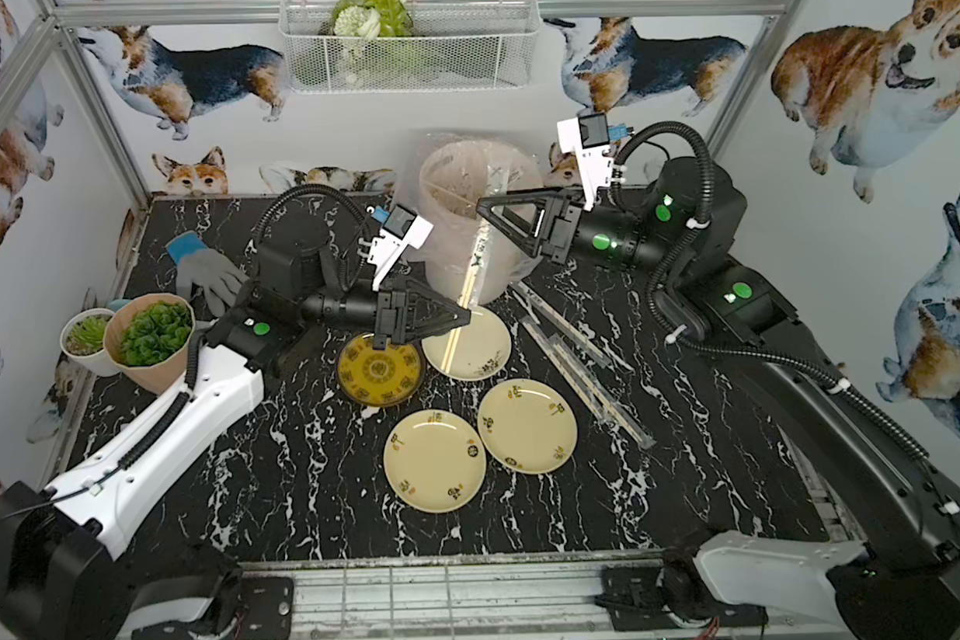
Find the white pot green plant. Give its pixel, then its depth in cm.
(82, 332), 90.9 cm
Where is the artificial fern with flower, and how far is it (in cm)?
(374, 30), 83.0 cm
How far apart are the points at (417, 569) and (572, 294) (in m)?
0.541
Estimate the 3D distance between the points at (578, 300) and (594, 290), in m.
0.040
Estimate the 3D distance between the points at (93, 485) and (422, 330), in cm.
32.8
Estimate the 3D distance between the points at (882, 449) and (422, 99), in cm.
87.2
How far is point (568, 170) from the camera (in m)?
1.256
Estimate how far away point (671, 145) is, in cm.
120.6
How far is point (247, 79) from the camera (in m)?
1.079
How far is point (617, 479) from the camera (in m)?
0.865
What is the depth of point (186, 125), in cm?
115.2
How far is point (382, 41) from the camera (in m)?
0.859
